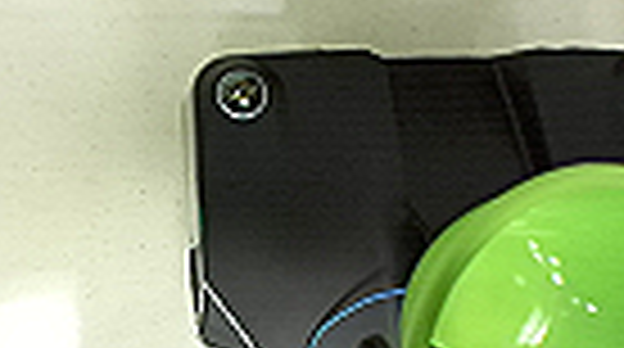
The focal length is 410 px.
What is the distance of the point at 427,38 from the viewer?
2.732 feet

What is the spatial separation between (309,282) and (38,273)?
1.669 feet

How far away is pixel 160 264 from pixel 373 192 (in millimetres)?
425

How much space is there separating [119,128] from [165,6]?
0.237 m

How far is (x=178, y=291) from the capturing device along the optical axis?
693 millimetres

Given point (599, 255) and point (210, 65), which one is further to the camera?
point (210, 65)

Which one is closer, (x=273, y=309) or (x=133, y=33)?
(x=273, y=309)

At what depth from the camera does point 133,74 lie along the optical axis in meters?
0.726

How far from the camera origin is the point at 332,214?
0.440m

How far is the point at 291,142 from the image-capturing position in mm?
457

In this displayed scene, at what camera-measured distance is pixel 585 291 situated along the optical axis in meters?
0.144

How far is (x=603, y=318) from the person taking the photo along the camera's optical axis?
14.1 cm

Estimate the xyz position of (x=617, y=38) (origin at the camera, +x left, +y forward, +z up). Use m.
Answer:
(-0.687, 0.908, 0.306)

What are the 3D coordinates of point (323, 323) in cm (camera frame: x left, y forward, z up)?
(-1.1, 40.8, -14.9)

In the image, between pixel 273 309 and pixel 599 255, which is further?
pixel 273 309

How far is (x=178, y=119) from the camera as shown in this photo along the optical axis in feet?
2.378

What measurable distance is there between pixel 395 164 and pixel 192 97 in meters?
0.237

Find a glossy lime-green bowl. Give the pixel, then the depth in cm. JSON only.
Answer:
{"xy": [562, 268], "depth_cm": 14.4}
